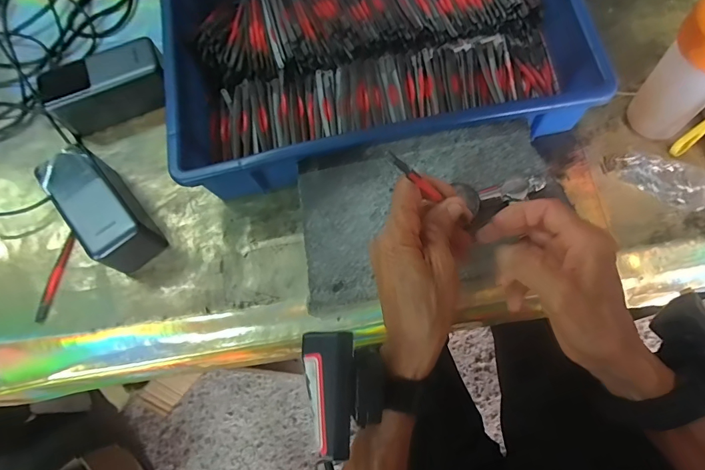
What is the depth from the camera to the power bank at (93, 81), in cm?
45.5
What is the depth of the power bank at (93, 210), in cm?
41.4
